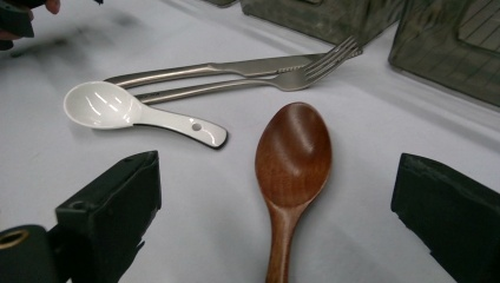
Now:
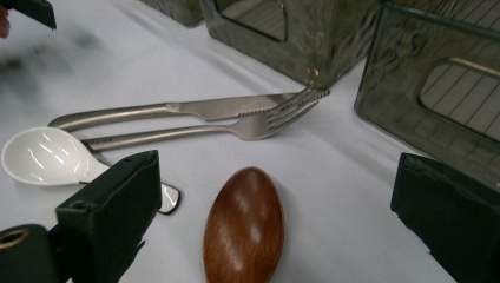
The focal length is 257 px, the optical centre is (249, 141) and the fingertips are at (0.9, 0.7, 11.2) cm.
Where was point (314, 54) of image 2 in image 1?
[349, 15]
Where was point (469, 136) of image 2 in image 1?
out of view
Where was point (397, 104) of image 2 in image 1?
[434, 53]
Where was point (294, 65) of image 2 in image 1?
[327, 30]
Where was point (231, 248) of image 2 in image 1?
[281, 171]
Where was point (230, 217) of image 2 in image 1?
[280, 144]
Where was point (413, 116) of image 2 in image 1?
[451, 60]
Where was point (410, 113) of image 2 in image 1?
[449, 58]
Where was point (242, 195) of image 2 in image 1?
[290, 126]
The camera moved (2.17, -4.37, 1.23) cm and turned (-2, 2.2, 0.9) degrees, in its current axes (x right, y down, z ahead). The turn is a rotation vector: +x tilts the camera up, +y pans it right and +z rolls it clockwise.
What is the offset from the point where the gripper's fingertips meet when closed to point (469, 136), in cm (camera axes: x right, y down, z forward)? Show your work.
In image 1: out of view, so can't triangulate
Estimated depth ≈ 12.6 cm
Right of the camera = (x - centre x) * depth / focal length = (469 - 249) * 12.6 / 257 = 10.8 cm
Down from the camera = (y - centre y) * depth / focal length = (136 - 141) * 12.6 / 257 = -0.2 cm
From the fingertips = (right, down, depth) - fingertips = (10.8, -0.2, 12.6) - (0.9, 0.7, 11.2) = (9.9, -0.9, 1.4) cm
Between the fingers? no
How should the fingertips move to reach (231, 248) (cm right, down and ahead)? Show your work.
In image 1: (281, 171)
Lens distortion: small
With the camera's turn undone = (281, 171) rotated by (2, -2.2, -0.9) degrees = (271, 161)
Parallax in y = 161 - 248 = -87 px
Pixels from centre = 161 - 141 = 20 px
Depth = (focal length * move down - pixels from centre * move ahead) / parallax = (257 * (-4.37) - 20 * 1.23) / (-87) = (-1123.09 - 24.6) / (-87) = -1147.69 / (-87) = 13.2 cm
Right of the camera = (x - centre x) * depth / focal length = (231 - 249) * 13.2 / 257 = -0.9 cm
Down from the camera = (y - centre y) * depth / focal length = (248 - 141) * 13.2 / 257 = 5.5 cm
From the fingertips = (right, down, depth) - fingertips = (-0.9, 5.5, 13.2) - (0.9, 0.7, 11.2) = (-1.8, 4.8, 2.0) cm
Between the fingers? no
